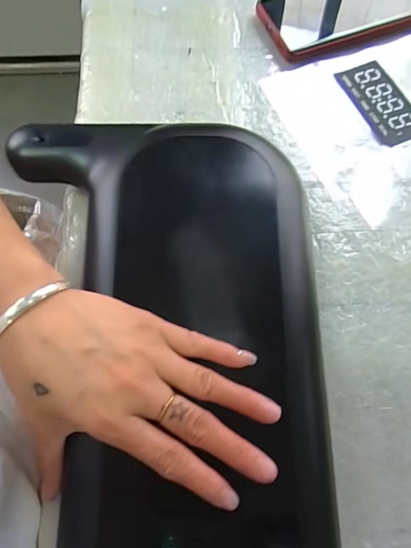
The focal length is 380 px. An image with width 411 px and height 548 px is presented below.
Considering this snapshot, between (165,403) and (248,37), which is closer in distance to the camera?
(165,403)

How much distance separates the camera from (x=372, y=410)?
0.257 metres

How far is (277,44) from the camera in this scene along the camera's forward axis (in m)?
0.399

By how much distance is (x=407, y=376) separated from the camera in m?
0.268

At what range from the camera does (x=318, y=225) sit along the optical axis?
31.7 centimetres

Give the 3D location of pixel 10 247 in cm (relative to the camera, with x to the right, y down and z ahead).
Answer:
(-10.7, -1.3, 21.2)

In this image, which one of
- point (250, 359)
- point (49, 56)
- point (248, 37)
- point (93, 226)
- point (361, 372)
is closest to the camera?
point (250, 359)

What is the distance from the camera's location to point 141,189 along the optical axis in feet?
1.039

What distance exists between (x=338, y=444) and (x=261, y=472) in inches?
3.20

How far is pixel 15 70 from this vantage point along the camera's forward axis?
155.0 centimetres

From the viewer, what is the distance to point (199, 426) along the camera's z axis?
19.4 centimetres

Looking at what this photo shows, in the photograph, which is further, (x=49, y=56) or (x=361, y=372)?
(x=49, y=56)

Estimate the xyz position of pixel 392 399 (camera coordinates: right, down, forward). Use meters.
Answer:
(0.132, 0.090, 0.261)

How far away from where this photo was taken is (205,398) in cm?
20.5

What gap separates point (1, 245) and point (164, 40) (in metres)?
0.290

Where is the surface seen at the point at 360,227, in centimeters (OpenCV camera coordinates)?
(12.5, -3.5, 31.8)

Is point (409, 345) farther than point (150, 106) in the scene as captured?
No

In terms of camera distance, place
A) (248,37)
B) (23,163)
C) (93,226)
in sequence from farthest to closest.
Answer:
(248,37) → (93,226) → (23,163)

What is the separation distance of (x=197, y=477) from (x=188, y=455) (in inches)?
0.47

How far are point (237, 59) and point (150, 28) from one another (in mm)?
92

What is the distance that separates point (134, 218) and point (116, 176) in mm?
44

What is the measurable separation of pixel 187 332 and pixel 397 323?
0.167 m

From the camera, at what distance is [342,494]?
232mm
